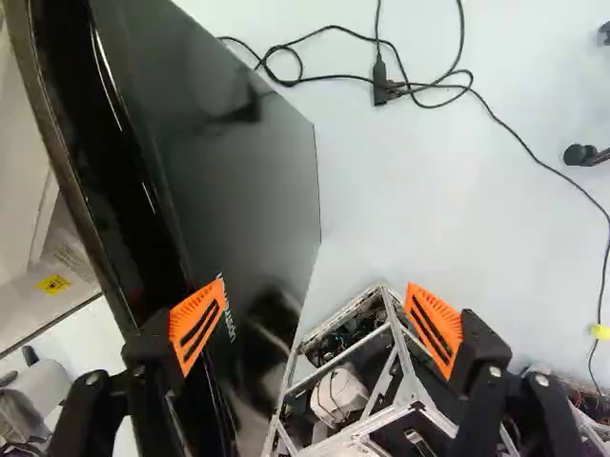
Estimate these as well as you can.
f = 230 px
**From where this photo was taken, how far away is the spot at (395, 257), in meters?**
Approximately 0.955 m.

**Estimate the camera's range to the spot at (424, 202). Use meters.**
Close to 0.870 m.

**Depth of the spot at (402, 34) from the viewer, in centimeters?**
The depth is 70.0 cm.

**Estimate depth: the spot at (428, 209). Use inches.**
The spot at (428, 209) sits about 34.5 in away.

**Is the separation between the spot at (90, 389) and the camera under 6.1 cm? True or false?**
false

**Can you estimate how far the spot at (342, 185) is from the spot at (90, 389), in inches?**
I get 33.8 in.

